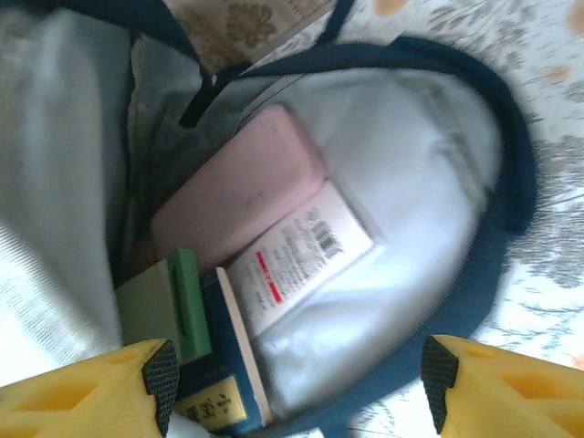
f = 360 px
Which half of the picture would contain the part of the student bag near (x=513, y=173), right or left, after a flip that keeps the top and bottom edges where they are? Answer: Left
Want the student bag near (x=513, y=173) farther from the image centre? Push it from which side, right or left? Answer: Left
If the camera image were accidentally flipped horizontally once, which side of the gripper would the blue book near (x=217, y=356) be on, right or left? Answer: Right
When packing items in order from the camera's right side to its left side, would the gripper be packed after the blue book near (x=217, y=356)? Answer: No
